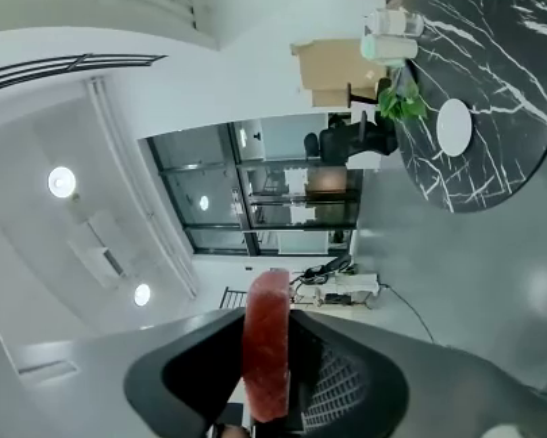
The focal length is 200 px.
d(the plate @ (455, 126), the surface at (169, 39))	2.54 m
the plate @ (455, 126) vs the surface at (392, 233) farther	The surface at (392, 233)
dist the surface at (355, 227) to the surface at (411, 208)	2.81 m
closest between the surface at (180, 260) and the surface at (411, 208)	The surface at (411, 208)
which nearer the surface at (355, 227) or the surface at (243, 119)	The surface at (243, 119)
